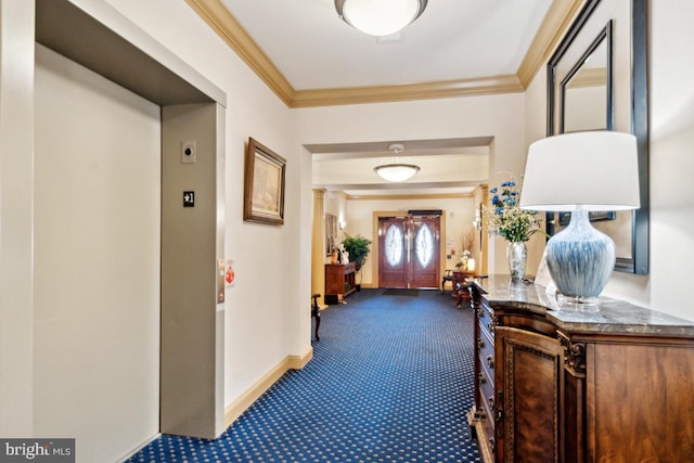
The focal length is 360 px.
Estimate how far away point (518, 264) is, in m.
2.39
